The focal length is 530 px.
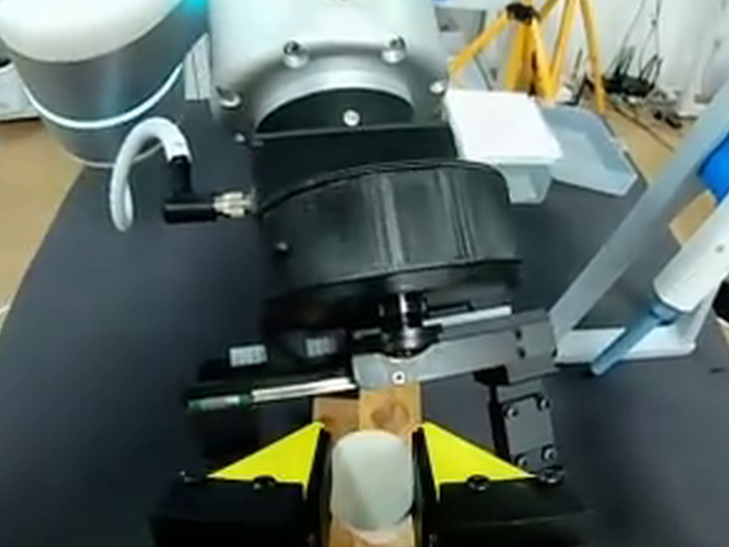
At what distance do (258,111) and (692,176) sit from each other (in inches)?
9.68

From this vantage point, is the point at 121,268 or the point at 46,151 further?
the point at 46,151

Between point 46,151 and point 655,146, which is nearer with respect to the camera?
point 46,151

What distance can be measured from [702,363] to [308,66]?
1.430 ft

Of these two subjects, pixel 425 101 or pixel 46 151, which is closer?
pixel 425 101

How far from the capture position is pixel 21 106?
5.934ft

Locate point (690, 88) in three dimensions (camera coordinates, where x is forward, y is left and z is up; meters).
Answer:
(2.186, -1.658, 0.914)

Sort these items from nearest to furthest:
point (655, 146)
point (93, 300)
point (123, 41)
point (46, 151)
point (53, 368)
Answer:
point (123, 41), point (53, 368), point (93, 300), point (46, 151), point (655, 146)

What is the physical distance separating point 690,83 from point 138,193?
8.708ft

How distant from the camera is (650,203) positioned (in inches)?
11.50

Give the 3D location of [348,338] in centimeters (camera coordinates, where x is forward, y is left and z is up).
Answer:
(17.8, 0.6, -2.2)

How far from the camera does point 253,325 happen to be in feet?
1.413

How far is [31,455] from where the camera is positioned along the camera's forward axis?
1.093 ft

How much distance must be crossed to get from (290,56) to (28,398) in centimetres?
37.1

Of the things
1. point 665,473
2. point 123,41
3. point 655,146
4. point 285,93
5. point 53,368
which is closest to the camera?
point 285,93

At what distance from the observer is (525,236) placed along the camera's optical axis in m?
0.511

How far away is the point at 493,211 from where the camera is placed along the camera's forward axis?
0.119 m

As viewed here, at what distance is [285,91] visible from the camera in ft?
0.564

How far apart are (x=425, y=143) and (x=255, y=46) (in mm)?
67

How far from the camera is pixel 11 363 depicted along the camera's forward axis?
0.385 metres

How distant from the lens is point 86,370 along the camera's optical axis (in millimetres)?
389

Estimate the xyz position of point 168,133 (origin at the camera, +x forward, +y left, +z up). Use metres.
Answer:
(0.201, 0.081, 0.057)

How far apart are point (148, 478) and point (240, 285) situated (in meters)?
0.190
